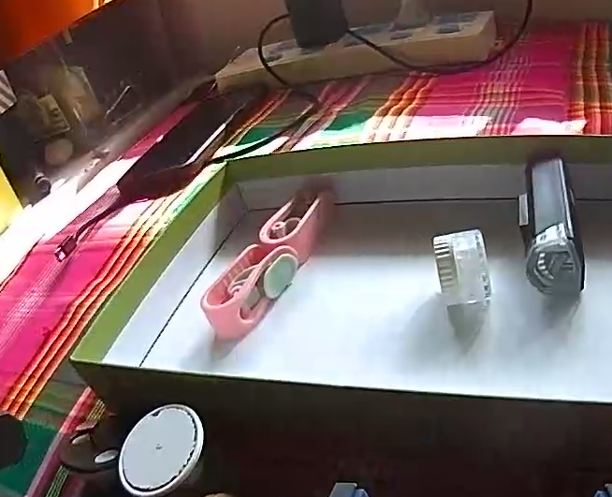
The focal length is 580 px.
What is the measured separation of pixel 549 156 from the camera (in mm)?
234

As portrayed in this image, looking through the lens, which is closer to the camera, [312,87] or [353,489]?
[353,489]

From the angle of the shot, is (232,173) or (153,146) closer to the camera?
(232,173)

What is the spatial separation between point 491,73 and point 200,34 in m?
0.404

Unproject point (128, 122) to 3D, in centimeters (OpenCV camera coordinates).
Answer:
(-20.4, -14.4, 61.8)

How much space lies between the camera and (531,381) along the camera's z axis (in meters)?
0.178

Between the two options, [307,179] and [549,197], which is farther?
[307,179]

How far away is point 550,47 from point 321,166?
265mm

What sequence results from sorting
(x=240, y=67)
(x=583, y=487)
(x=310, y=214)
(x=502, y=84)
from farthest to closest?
1. (x=240, y=67)
2. (x=502, y=84)
3. (x=310, y=214)
4. (x=583, y=487)

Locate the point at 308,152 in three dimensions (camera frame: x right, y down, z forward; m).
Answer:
(0.000, -0.049, 0.295)

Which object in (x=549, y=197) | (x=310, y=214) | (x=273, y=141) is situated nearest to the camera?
(x=549, y=197)

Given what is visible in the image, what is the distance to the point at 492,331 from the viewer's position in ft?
0.662

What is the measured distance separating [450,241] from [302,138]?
21.0 cm

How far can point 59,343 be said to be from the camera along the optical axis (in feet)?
1.016

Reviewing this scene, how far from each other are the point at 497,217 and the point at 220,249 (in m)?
0.146

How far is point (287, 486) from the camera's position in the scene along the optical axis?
18.1cm

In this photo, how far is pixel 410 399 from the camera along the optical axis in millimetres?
151

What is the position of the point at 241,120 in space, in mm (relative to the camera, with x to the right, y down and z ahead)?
(-57, -107, 474)

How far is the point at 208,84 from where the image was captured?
597 millimetres

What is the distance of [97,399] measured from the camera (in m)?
0.257

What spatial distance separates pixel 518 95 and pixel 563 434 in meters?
0.282

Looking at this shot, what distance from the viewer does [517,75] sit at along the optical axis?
39.5cm

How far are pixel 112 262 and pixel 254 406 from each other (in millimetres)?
208
